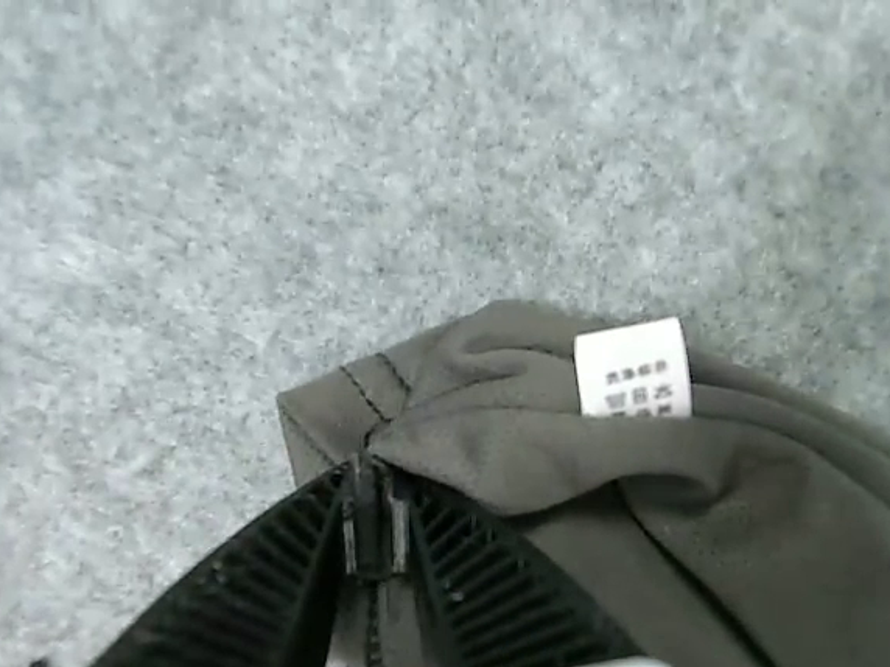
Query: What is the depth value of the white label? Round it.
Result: 5 inches
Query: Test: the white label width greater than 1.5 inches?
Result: No
